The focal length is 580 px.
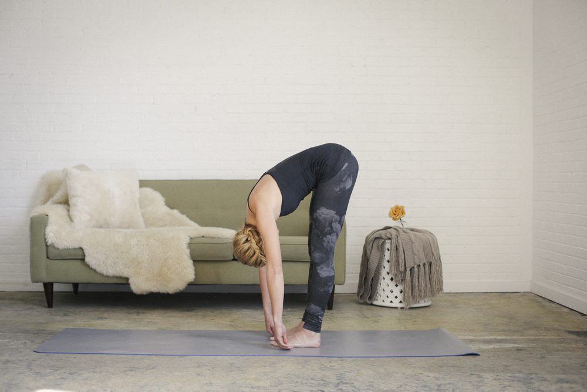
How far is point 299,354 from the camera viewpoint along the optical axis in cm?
299

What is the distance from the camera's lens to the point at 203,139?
16.6ft

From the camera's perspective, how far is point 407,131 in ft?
16.7

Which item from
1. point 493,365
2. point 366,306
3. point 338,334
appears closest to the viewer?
point 493,365

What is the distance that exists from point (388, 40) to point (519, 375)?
3.26 m

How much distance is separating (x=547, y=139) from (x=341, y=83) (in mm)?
1781

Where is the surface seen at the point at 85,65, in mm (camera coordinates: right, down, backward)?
(-1788, -1123, -5008)

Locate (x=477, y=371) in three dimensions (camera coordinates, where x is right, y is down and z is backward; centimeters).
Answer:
(87, 83, -275)

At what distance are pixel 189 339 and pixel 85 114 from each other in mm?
2590

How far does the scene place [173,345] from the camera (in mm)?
3172

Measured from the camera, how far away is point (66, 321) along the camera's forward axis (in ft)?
12.4

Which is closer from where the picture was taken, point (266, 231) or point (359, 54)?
point (266, 231)

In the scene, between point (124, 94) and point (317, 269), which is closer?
point (317, 269)

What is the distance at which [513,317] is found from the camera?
402cm

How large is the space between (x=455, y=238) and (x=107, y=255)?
292 centimetres

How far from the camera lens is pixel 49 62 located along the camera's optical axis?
499 centimetres

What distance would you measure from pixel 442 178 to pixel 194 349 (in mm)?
2907

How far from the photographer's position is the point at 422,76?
5.10 meters

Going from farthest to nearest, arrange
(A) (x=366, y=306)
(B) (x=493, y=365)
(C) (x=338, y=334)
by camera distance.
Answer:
(A) (x=366, y=306) > (C) (x=338, y=334) > (B) (x=493, y=365)

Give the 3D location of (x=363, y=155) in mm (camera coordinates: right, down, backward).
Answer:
(613, -354, -5082)

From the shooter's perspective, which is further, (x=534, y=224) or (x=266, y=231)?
(x=534, y=224)

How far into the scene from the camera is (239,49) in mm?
5035

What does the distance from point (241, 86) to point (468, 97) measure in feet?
6.54
